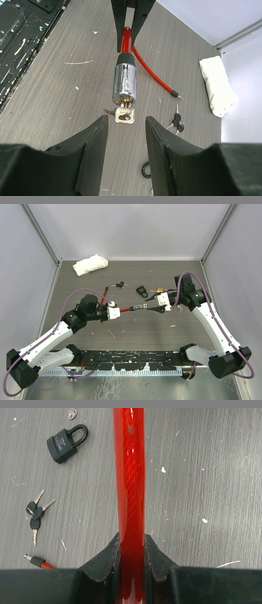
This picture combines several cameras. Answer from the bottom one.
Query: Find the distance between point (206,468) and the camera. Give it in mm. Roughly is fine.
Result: 300
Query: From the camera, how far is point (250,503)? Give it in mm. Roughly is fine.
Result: 269
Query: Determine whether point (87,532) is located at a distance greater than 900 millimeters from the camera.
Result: no
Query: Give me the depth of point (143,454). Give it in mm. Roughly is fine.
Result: 80
